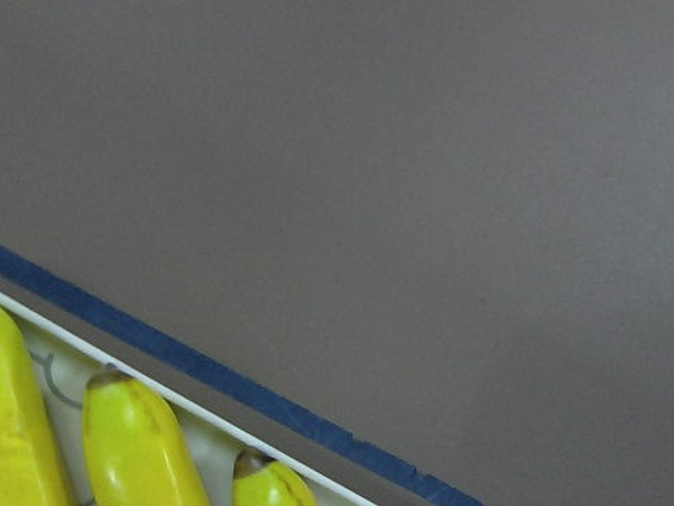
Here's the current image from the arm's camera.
The real-world distance between pixel 333,322 and pixel 235,234 is approximately 5.5 cm.
The real-world distance between pixel 417,223 and pixel 395,318 is approximately 4.2 cm.
The real-world distance between pixel 53,24 and pixel 363,51 is approximately 12.8 cm.
Seen from the camera, pixel 363,51 lies at a depth of 29.0 cm.
Measured from the camera, pixel 152,75 is 27.2 cm away.
Pixel 333,322 is at a depth of 27.7 cm.
Pixel 53,24 appears at a camera distance of 26.6 cm.
Pixel 395,318 lies at roughly 28.2 cm from the camera.
